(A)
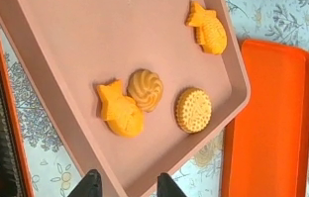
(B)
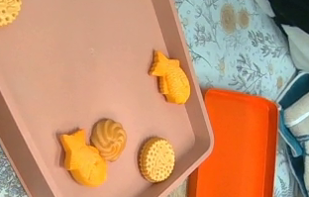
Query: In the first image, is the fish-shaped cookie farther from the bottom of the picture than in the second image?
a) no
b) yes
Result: b) yes
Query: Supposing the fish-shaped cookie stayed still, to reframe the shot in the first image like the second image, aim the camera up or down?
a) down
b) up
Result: b) up
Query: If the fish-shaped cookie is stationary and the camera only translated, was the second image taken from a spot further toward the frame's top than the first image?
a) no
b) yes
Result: b) yes
